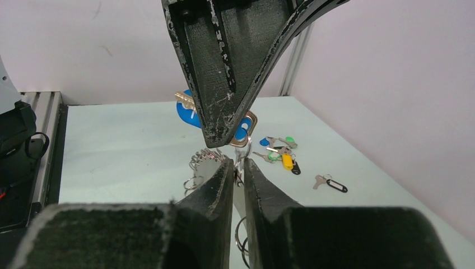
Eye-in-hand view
1. Taking the small key located at (264, 156) as reference, does the blue-headed key located at (185, 103) lie to the right or left of it in the picture?
A: right
B: left
B
2. In the displayed image, does the small key located at (264, 156) lie down or up relative to the blue-headed key located at (185, 103)?
A: down
B: up
A
3. Judging by depth from the camera, is the small key located at (264, 156) closer or farther than the blue-headed key located at (185, 103)?
A: closer
B: farther
B
